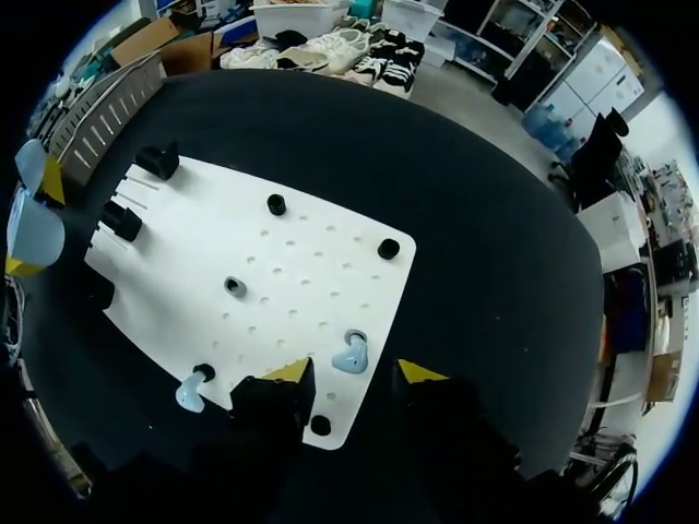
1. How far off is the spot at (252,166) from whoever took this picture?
164 mm
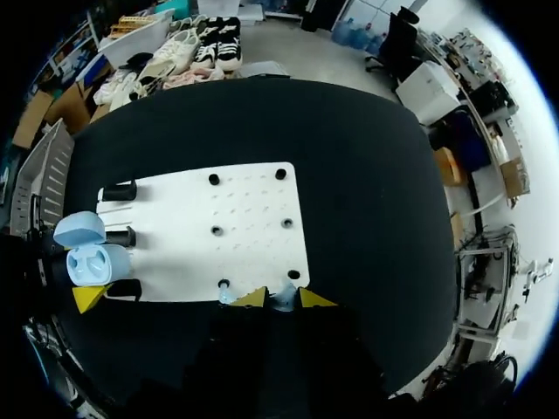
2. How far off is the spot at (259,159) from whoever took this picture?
233 mm
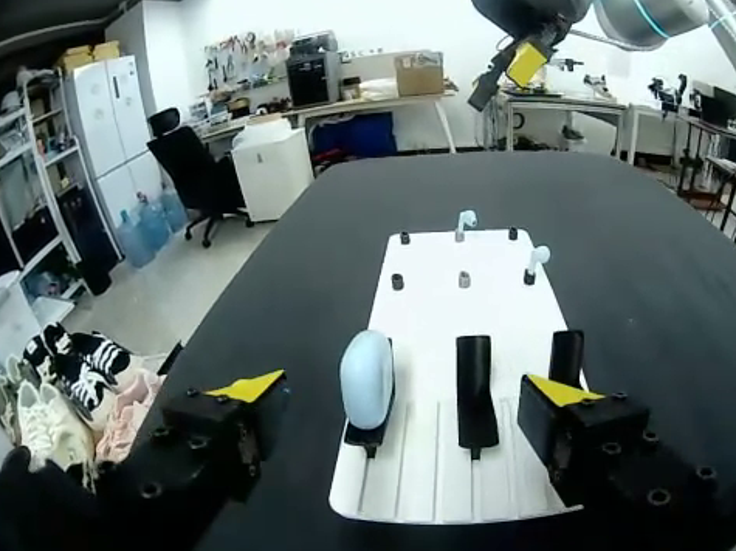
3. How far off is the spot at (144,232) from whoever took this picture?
2288 mm
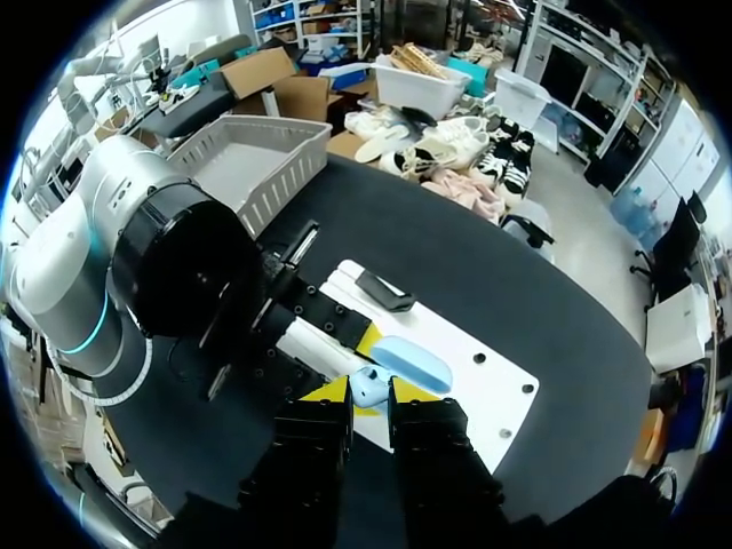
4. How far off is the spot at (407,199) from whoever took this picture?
356 mm
